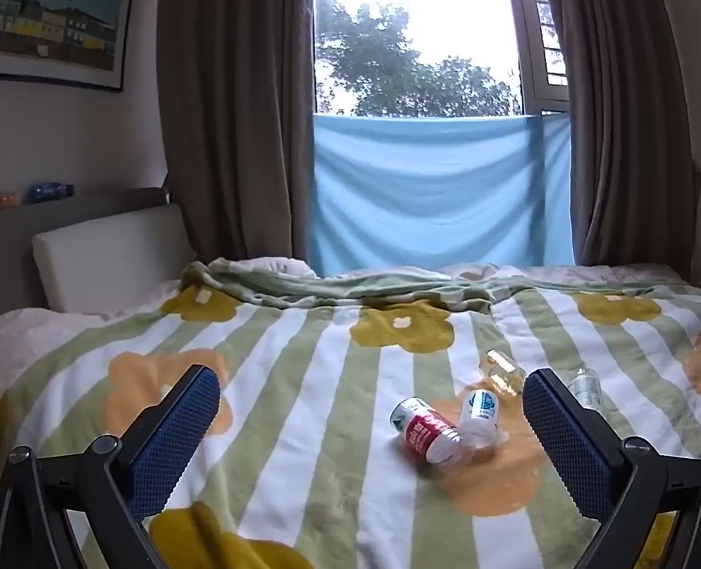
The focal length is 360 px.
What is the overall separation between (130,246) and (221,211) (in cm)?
44.1

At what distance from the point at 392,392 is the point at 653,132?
1297mm

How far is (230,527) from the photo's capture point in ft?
1.13

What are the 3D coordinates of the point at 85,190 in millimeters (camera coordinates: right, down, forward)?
(-884, -295, 936)

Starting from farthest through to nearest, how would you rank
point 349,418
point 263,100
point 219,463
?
point 263,100 → point 349,418 → point 219,463

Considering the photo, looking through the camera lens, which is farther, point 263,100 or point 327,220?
point 327,220

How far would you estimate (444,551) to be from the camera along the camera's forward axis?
337mm

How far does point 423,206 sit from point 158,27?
52.43 inches

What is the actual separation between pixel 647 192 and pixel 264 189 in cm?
145.3

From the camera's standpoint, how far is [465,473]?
1.491 ft

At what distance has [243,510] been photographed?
381mm

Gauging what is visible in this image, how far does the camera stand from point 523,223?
4.443ft

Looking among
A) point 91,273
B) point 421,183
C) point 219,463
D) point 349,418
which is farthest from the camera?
point 421,183

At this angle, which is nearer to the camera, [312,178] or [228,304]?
[228,304]

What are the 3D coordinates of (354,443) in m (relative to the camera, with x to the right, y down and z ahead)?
(0.003, 0.245, 0.524)

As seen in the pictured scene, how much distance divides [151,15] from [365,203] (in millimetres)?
1259

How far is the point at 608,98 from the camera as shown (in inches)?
34.54

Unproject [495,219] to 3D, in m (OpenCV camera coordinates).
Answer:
(0.582, -0.263, 1.367)

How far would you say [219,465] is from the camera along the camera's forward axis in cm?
45.5

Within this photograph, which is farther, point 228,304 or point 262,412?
point 228,304

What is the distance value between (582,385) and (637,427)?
0.13 metres

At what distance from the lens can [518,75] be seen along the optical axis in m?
1.14

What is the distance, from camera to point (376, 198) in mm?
1397
